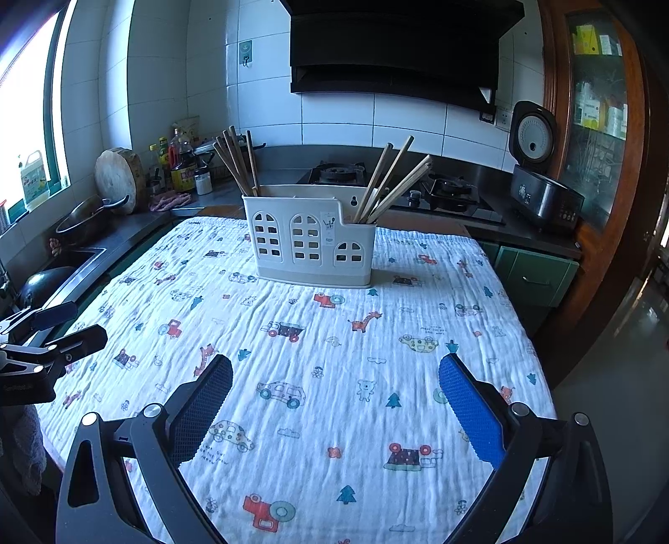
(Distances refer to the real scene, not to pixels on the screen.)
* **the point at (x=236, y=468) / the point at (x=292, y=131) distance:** 124.7 centimetres.
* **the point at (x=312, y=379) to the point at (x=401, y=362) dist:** 10.4 centimetres.
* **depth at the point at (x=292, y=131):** 104.9 centimetres.
